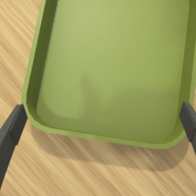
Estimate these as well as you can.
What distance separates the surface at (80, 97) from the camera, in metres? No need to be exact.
0.26
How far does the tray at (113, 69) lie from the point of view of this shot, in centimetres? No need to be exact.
26
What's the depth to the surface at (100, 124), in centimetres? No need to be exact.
25
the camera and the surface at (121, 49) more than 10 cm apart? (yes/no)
Yes.
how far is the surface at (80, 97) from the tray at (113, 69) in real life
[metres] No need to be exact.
0.05
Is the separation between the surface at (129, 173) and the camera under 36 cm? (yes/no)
Yes.
